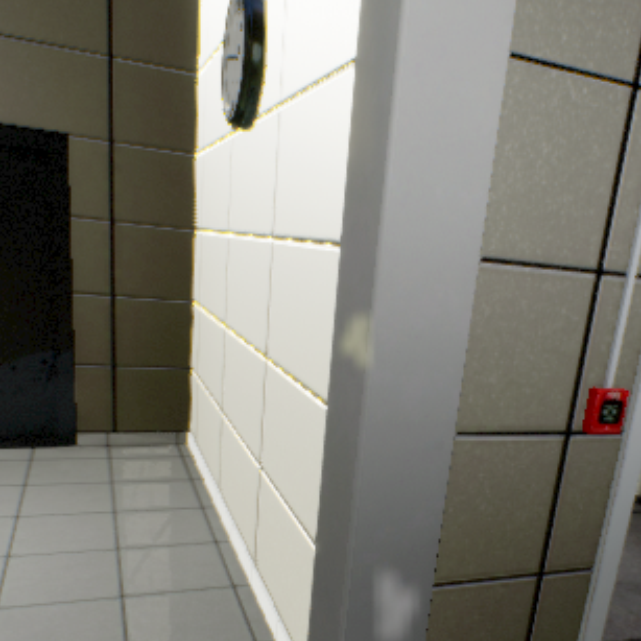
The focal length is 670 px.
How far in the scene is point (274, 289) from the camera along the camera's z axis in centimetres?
288

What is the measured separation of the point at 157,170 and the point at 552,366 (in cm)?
366

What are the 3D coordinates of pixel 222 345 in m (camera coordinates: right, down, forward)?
(-0.56, 0.18, 4.01)

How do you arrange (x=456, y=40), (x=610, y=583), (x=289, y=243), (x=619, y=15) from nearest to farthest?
(x=456, y=40) < (x=619, y=15) < (x=610, y=583) < (x=289, y=243)

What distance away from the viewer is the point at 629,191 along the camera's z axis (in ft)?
6.56

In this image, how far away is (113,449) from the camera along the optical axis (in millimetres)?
4992

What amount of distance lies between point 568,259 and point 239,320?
197 cm

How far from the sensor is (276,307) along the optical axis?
2835 mm

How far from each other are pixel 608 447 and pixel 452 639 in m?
0.83

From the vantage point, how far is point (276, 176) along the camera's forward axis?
2.90 meters

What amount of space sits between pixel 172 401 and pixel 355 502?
3.57 meters

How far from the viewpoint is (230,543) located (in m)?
3.52

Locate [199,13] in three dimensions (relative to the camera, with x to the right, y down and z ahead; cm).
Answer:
(-76, -193, 497)

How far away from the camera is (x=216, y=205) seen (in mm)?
4282

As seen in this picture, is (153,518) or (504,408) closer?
(504,408)

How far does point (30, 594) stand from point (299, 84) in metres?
2.38

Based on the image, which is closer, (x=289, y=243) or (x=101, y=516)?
(x=289, y=243)

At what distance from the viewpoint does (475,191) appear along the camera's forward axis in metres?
1.82

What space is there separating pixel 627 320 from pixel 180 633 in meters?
2.10

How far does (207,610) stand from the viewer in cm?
282

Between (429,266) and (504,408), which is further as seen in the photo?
(504,408)

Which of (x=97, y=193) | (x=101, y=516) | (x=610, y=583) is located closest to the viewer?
(x=610, y=583)

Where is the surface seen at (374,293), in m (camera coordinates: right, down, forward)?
(0.15, -0.06, 1.77)
